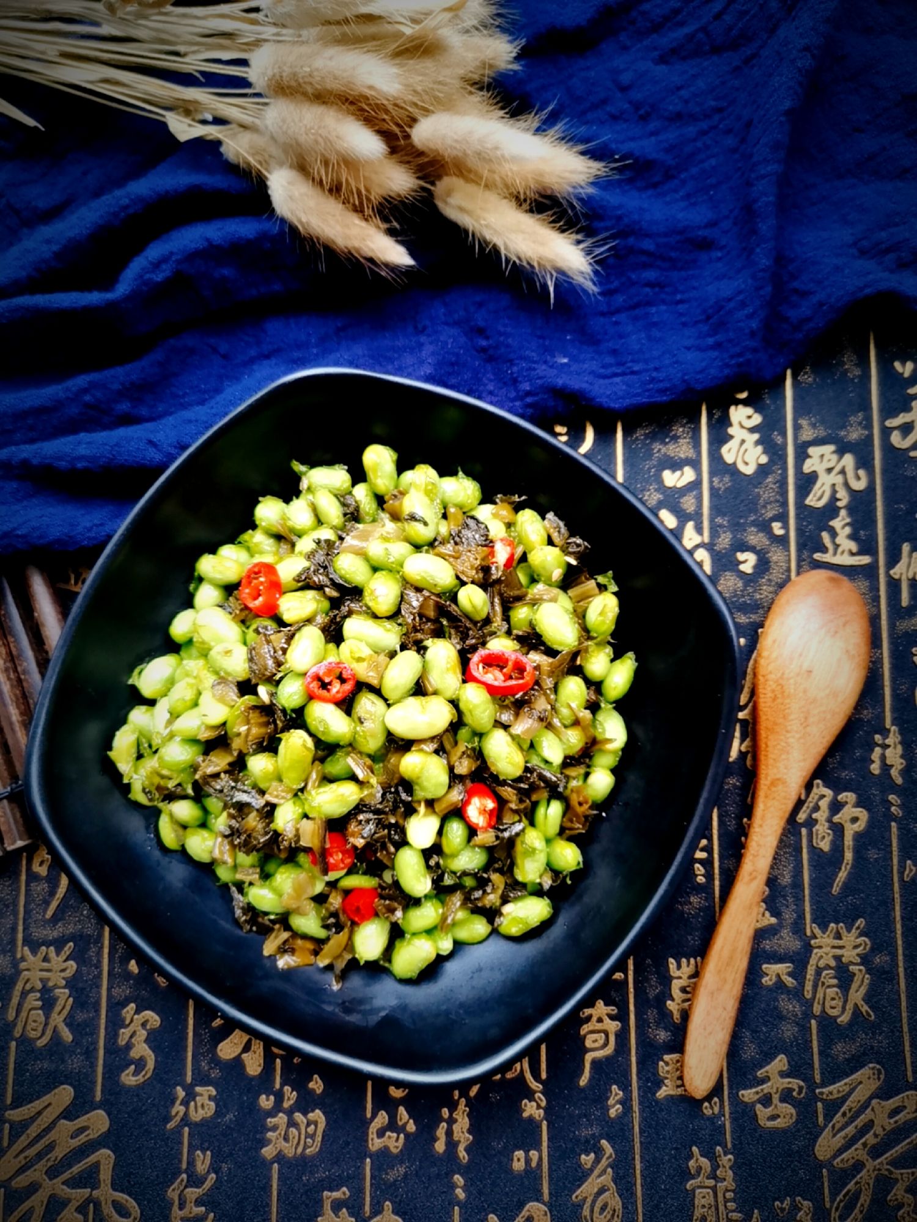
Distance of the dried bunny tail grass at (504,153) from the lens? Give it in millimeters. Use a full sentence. In camera coordinates, the dried bunny tail grass at (504,153) has a depth of 252 millimeters.
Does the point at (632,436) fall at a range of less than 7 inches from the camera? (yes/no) no
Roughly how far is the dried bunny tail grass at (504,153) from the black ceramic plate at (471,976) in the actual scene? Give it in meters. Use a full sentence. The distance of the dried bunny tail grass at (504,153) from the black ceramic plate at (471,976) is about 0.237 meters.
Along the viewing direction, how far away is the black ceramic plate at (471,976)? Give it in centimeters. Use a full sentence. Measured from the camera, the black ceramic plate at (471,976) is 25.2 centimeters away.
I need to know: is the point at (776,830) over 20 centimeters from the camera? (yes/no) yes
